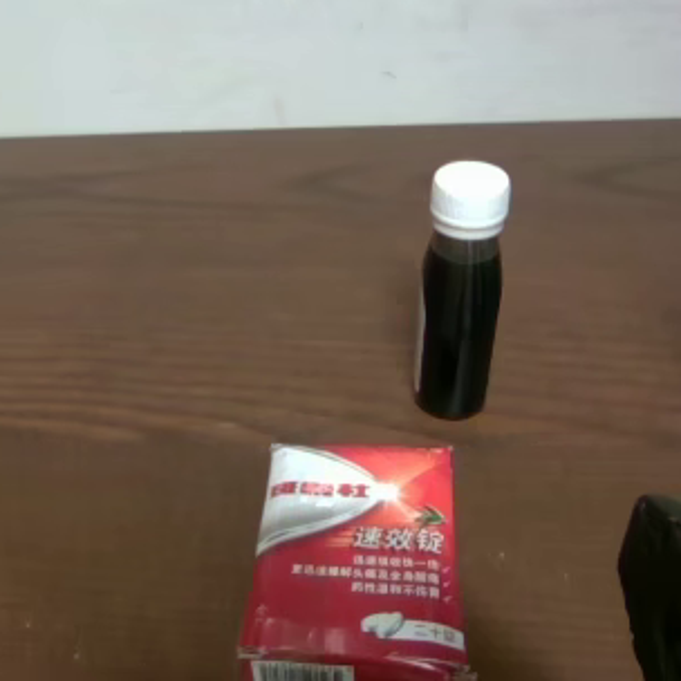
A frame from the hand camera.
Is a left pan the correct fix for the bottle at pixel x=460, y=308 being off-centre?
no
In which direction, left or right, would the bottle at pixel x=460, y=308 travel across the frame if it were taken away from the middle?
right
